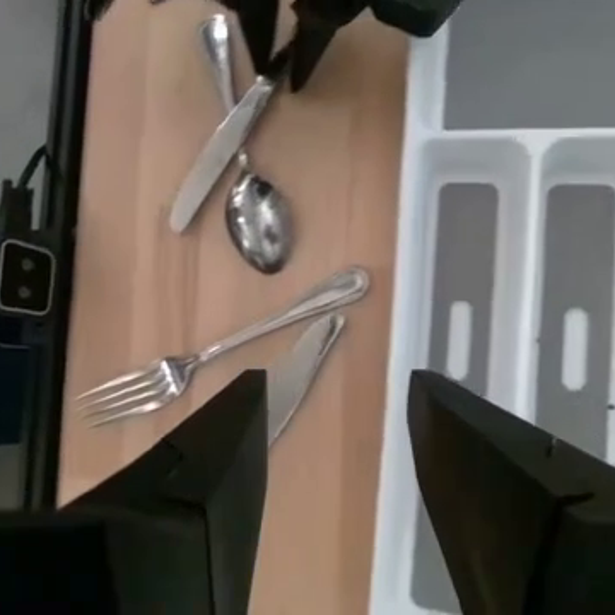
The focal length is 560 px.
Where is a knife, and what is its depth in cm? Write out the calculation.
Pixel: (291, 376)
Opposite edges: (276, 362), (312, 383)
Apparent span = sqrt((312 - 276)^2 + (383 - 362)^2) = 42 px
Actual span: about 2.5 cm
Distance = focal length * actual span / apparent span = 560 * 2.5 / 42 = 33.3 cm
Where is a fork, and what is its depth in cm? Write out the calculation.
Pixel: (149, 386)
Opposite edges: (84, 418), (368, 284)
Apparent span = sqrt((368 - 84)^2 + (418 - 284)^2) = 314 px
Actual span: about 20.2 cm
Distance = focal length * actual span / apparent span = 560 * 20.2 / 314 = 36.0 cm
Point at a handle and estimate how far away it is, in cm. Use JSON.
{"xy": [344, 289], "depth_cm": 32.4}
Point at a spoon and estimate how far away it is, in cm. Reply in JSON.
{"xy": [257, 212], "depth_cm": 34.3}
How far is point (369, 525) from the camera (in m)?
0.31
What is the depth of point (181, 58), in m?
0.37
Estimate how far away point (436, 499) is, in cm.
9.2
